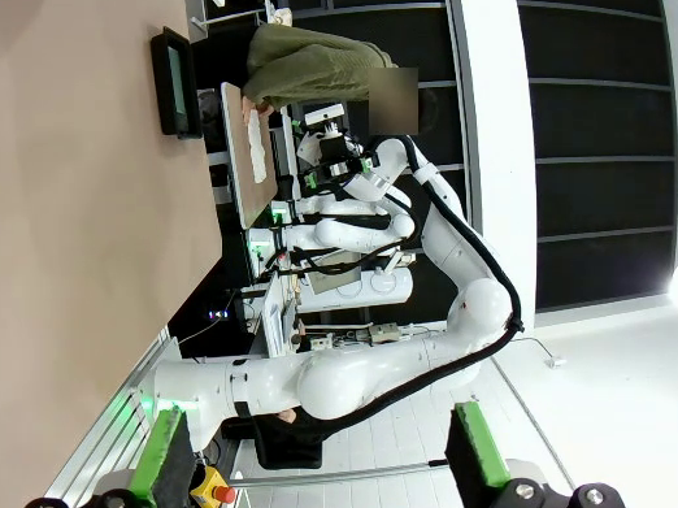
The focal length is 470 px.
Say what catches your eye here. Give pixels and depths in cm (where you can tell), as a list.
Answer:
- desk (38, 225): 35.1 cm
- pale PCB (175, 79)

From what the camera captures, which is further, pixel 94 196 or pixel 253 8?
pixel 253 8

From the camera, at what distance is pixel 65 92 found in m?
0.41

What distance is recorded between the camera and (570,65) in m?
4.52

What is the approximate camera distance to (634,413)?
3.39 m

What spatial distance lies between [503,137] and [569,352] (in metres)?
2.34

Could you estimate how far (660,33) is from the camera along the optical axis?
4.43 meters

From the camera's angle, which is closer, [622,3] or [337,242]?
[337,242]

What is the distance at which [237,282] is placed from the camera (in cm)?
185.7

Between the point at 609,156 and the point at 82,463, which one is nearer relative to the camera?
the point at 82,463

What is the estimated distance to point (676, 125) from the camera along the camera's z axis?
471.6 centimetres

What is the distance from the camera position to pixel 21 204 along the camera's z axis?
1.079 ft

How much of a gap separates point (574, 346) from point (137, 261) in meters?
5.02

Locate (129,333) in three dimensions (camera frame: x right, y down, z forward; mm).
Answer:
(-245, 91, 508)

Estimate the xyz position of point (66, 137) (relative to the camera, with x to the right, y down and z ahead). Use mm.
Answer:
(-271, -121, 409)

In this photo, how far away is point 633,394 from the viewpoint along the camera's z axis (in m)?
3.63

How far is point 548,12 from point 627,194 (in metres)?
2.31

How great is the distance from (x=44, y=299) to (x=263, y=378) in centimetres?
54.1
